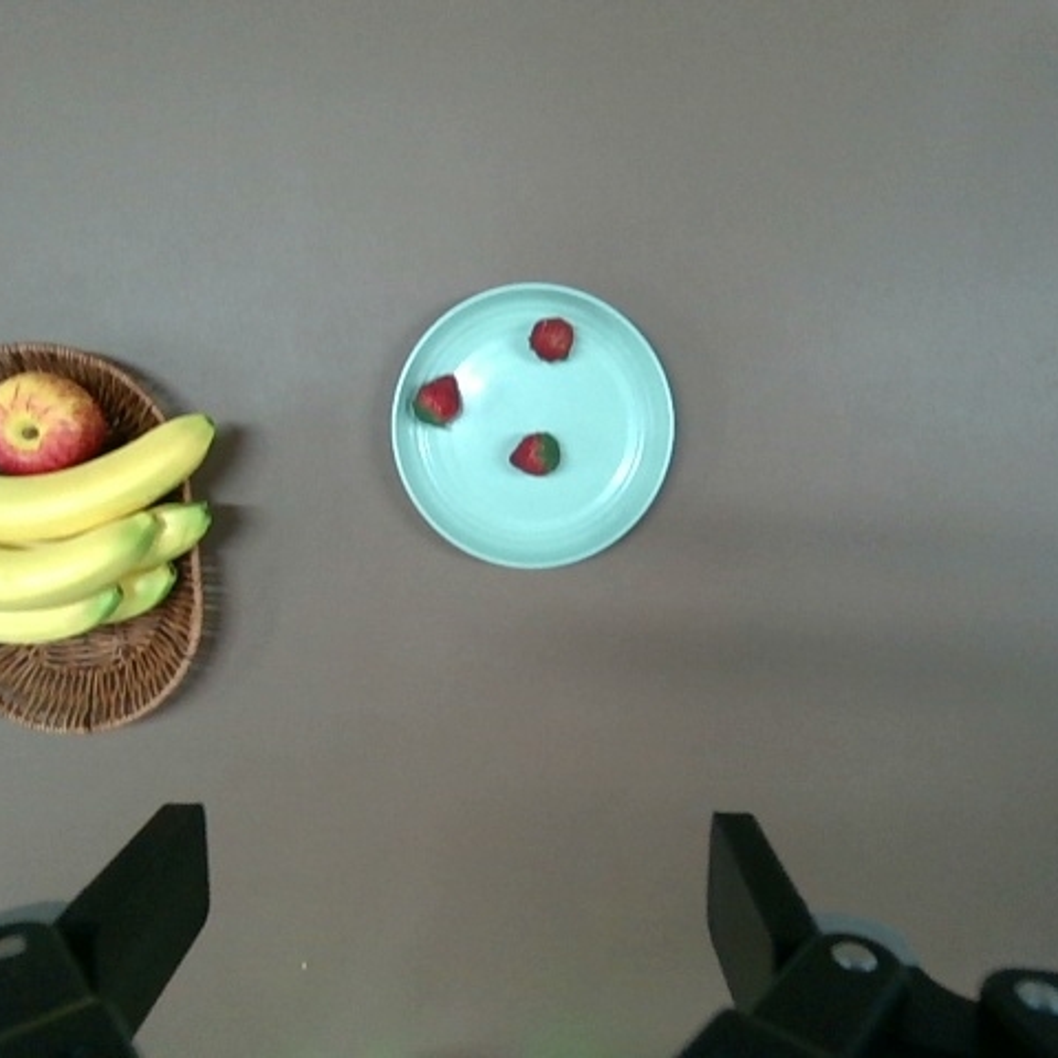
Question: Of the red-yellow apple and the brown wicker basket, which one is farther from the camera?
Answer: the brown wicker basket

Question: depth of the plate
Answer: 63.0 cm

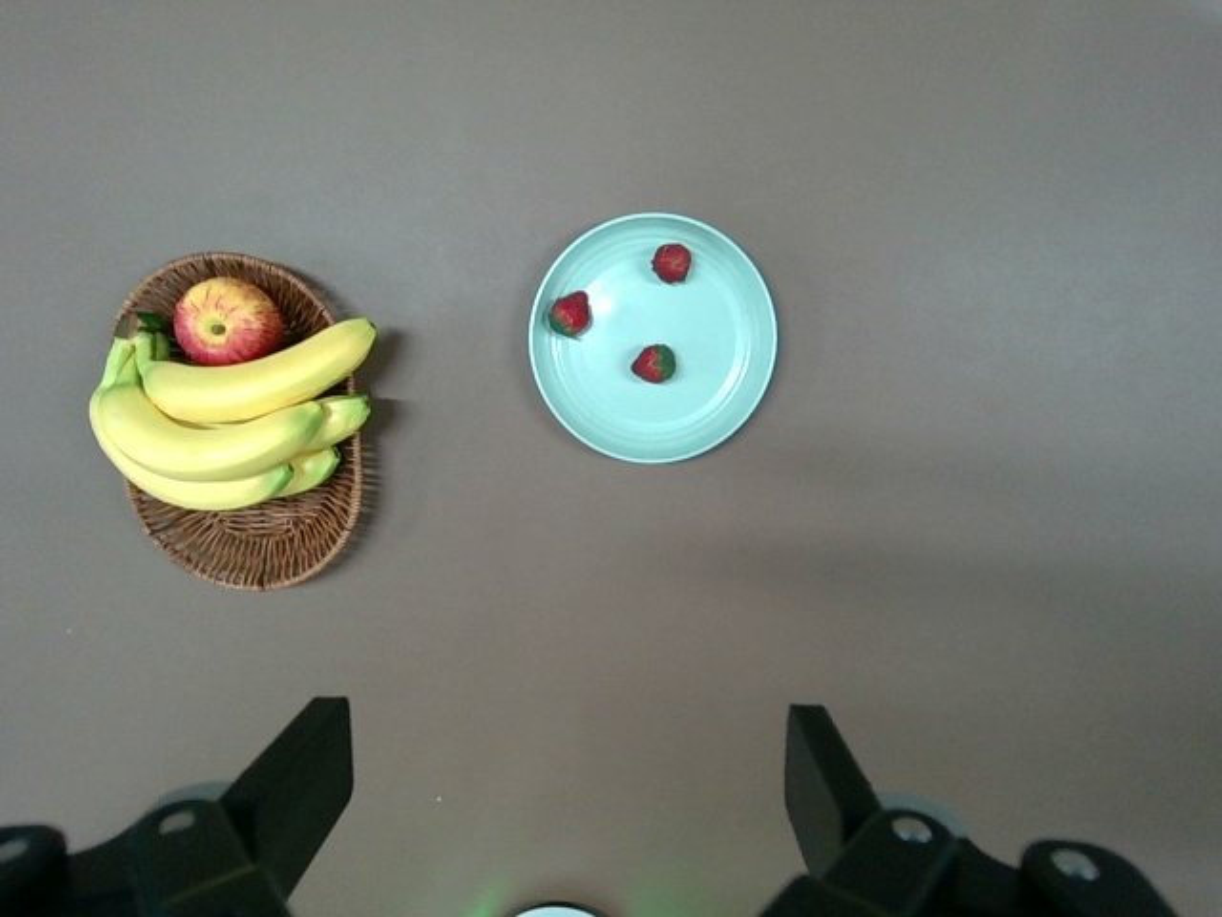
Question: depth of the plate
Answer: 61.9 cm

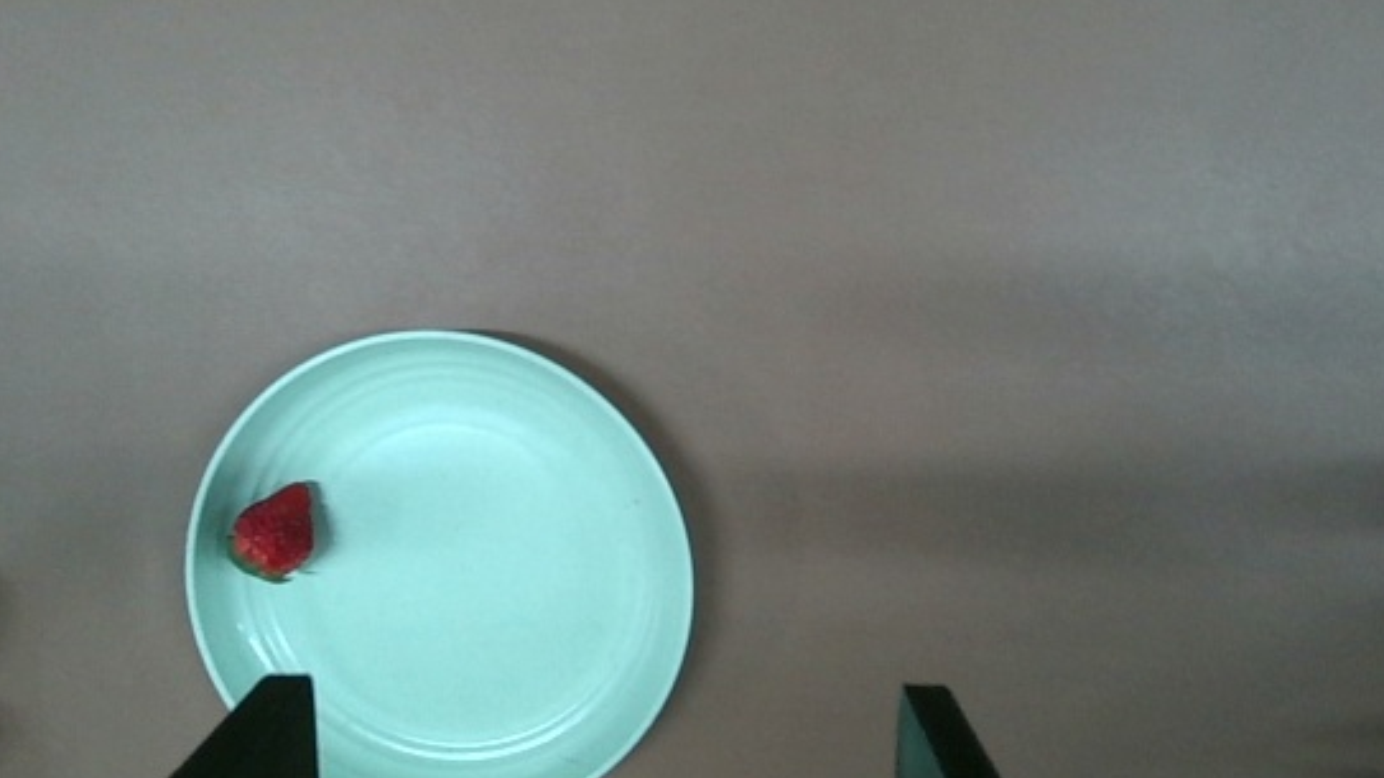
Question: depth of the strawberry
Answer: 38.0 cm

